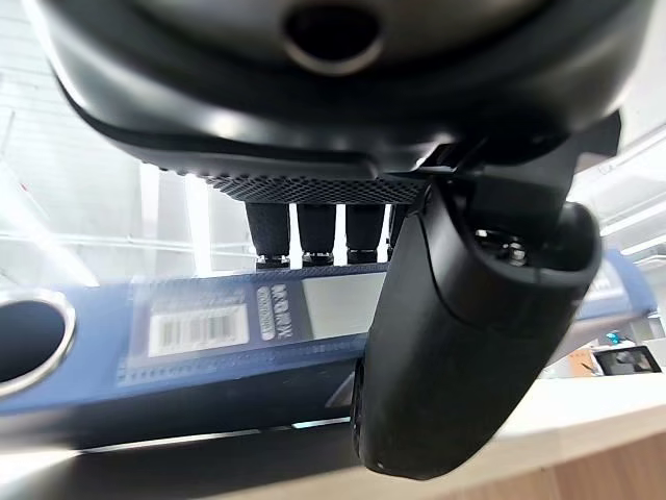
1. Could you estimate how far the spot at (423, 269) is from the camera (millimeters)? Tell me briefly.
About 60 mm.
2. Could you estimate how far the spot at (225, 303) is from the camera (millimeters)? Tell me briefly.
About 106 mm.
3. Could you estimate how far the spot at (65, 389) is from the camera (millimeters)? Tell me briefly.
About 92 mm.
4. Could you estimate how far the spot at (419, 313) is from the camera (millimeters)? Tell me briefly.
About 62 mm.
5. Could you estimate how far the spot at (461, 442) is from the camera (millimeters)? Tell me briefly.
About 75 mm.
